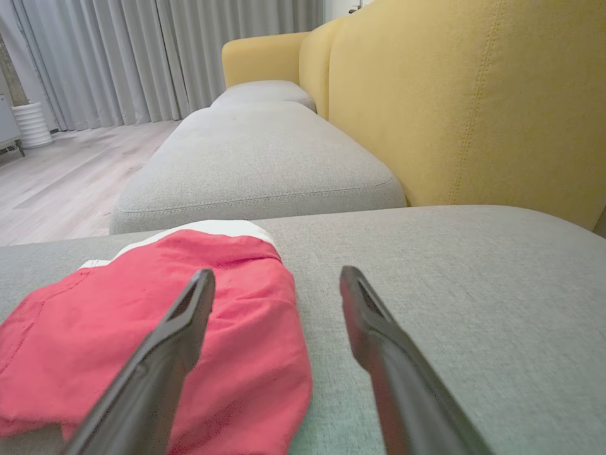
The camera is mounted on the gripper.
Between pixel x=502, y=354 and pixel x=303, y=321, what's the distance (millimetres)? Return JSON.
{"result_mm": 121}
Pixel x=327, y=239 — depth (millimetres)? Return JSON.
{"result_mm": 320}
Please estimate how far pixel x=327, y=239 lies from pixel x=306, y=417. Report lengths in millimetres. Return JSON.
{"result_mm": 189}
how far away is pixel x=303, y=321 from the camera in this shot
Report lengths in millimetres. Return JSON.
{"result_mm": 209}
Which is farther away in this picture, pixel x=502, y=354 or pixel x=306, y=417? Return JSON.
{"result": "pixel x=502, y=354"}
